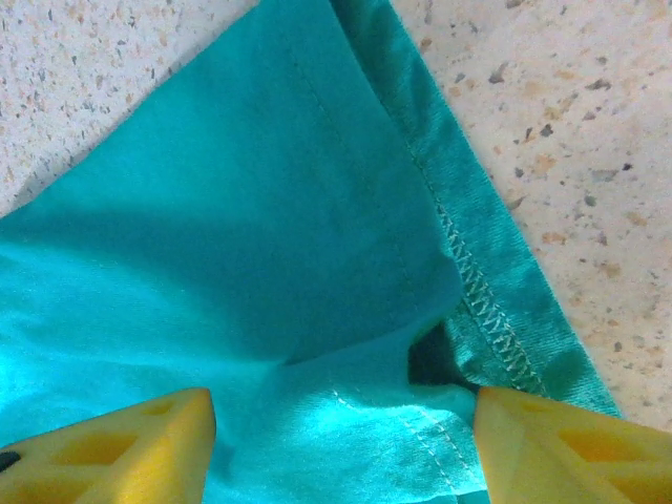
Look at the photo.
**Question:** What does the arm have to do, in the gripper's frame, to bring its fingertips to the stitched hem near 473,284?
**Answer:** 0.028 m to the right, 0.027 m up, 0.011 m forward

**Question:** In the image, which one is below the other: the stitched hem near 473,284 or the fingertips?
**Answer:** the fingertips

